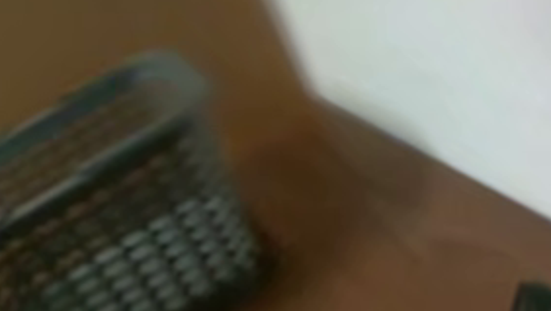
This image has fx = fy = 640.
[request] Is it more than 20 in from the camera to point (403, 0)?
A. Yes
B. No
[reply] A
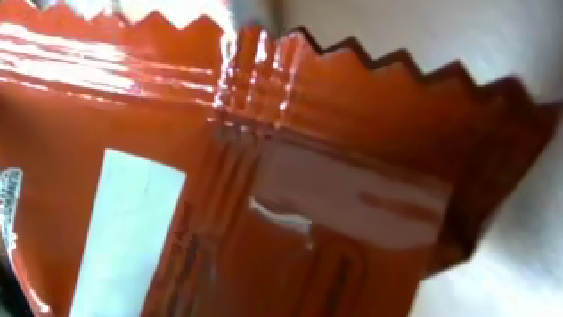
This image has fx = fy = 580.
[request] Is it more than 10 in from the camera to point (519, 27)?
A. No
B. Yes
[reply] A
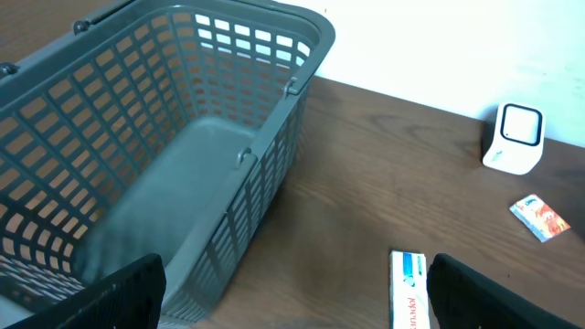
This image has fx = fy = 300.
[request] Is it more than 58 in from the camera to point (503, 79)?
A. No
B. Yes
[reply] A
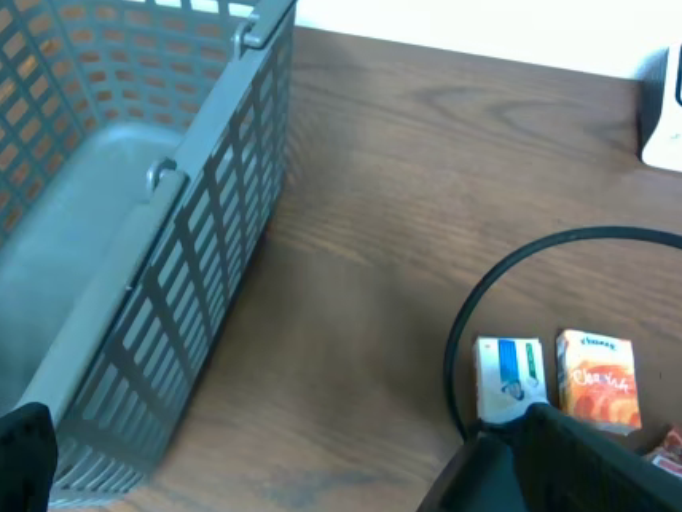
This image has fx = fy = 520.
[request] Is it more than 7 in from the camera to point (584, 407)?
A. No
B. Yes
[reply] B
